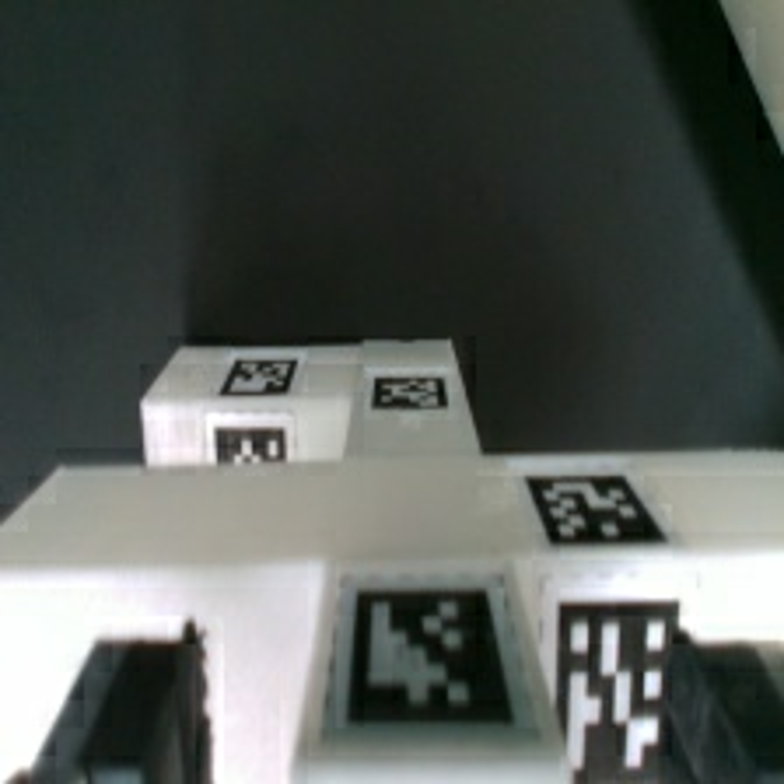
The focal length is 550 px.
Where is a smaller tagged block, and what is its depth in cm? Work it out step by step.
Location: (309, 404)
Edges: (141, 406), (351, 406)
Apparent span = 351 − 141 = 210 px
Actual span ≈ 4.9 cm
Depth = focal length × actual span / apparent span = 550 × 4.9 / 210 = 12.8 cm
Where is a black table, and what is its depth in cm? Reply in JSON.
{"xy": [386, 176], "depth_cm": 17.6}
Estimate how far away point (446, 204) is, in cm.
17.7
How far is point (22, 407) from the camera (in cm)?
18.6
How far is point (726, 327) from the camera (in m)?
0.181
